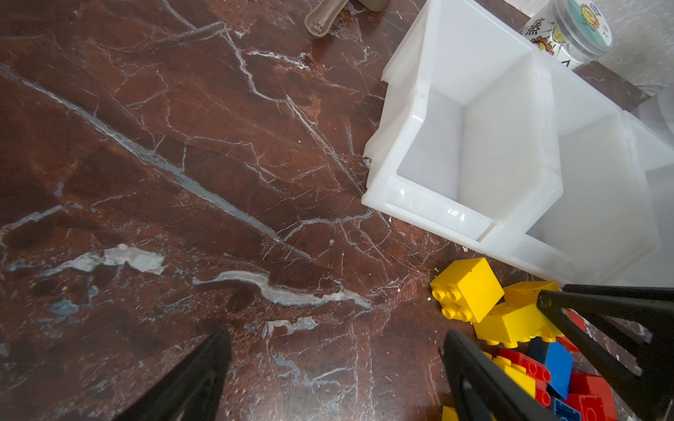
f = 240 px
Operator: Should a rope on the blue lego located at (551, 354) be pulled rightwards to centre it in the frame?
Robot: No
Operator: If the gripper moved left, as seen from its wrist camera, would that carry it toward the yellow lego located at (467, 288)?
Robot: No
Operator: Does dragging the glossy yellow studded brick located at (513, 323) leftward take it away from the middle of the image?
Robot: No
